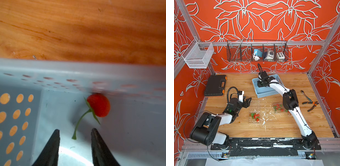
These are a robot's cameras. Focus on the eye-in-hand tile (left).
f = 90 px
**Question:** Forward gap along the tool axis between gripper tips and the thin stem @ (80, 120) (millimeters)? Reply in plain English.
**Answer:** In the gripper's forward direction, the gap from the tips to the thin stem @ (80, 120) measures 21 millimetres.

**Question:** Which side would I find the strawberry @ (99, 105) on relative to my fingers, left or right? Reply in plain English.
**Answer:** From the hand's current position, the strawberry @ (99, 105) is to the right.

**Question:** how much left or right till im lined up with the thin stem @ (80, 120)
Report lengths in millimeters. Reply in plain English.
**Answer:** Lining my fingers up with the thin stem @ (80, 120) takes a sideways move of 5 millimetres right.

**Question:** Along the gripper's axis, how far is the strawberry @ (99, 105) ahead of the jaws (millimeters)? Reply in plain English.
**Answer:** Looking down the gripper's axis, the fingertips are behind the strawberry @ (99, 105) by 23 millimetres.

